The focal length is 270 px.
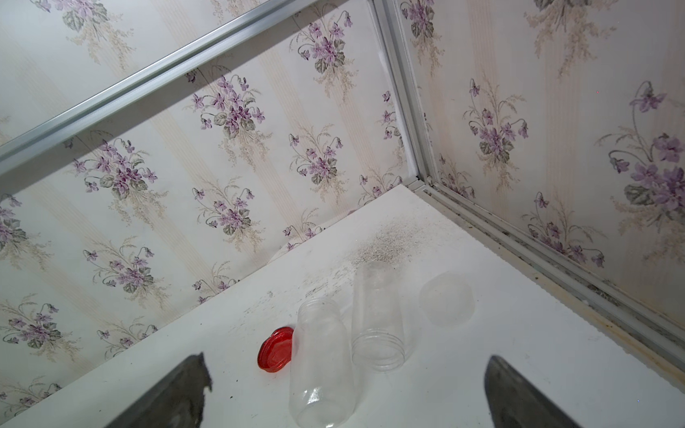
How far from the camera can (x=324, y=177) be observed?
0.623 meters

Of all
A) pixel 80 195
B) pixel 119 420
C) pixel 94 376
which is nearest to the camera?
pixel 119 420

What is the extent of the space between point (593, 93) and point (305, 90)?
1.433 ft

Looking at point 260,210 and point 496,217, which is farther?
point 260,210

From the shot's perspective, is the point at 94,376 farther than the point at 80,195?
Yes

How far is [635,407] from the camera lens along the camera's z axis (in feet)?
0.750

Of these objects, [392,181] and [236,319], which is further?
[392,181]

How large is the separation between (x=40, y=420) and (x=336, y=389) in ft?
2.161

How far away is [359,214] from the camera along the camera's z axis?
612mm

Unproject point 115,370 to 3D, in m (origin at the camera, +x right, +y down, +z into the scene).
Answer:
(-0.460, 0.294, 0.552)

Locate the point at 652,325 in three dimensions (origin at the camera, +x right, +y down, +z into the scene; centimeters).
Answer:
(35.0, 11.8, 30.6)

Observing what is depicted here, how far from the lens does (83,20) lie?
41.7 cm

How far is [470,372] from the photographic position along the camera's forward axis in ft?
0.972

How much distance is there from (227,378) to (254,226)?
28.8cm

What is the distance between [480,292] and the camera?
1.187 feet

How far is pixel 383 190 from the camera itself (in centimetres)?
67.8

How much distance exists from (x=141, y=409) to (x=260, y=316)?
45.7cm

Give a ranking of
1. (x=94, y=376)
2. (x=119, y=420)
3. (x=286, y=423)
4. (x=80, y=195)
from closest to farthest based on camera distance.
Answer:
(x=119, y=420) → (x=286, y=423) → (x=80, y=195) → (x=94, y=376)

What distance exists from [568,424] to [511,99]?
40.1 cm

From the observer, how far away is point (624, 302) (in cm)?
33.0

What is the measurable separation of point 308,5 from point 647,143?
18.53 inches

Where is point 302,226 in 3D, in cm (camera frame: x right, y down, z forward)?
(-9.5, 2.8, 65.0)

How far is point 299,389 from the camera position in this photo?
0.942 feet
